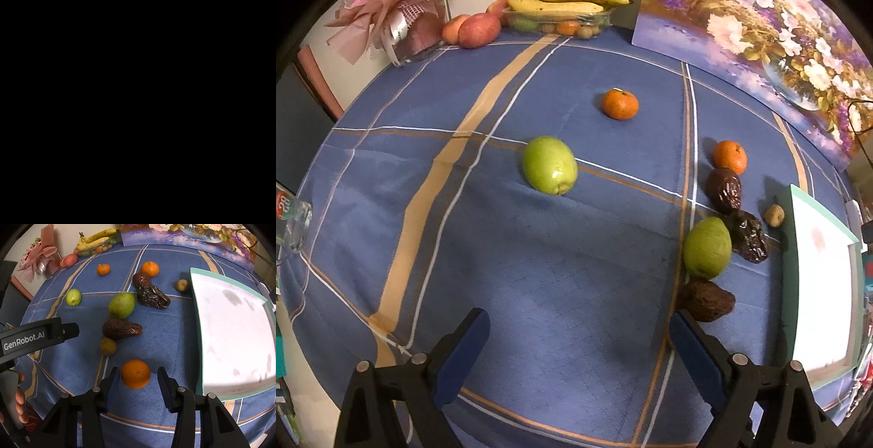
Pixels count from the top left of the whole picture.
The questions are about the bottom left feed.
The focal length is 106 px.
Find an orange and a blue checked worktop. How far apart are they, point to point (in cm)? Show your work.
Orange: pixel (136, 373), depth ≈ 11.4 cm
Blue checked worktop: pixel (155, 344), depth ≈ 14.9 cm
Gap in the image plane ≈ 4.2 cm
Depth gap = 14.9 - 11.4 = 3.5 cm
Total distance = √(gap in the image plane² + depth gap²) = √(4.2² + 3.5²) = 5.5 cm
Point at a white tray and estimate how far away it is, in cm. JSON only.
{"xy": [197, 306], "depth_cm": 12.7}
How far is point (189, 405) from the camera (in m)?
0.056
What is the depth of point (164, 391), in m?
0.084
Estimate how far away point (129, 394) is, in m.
0.131
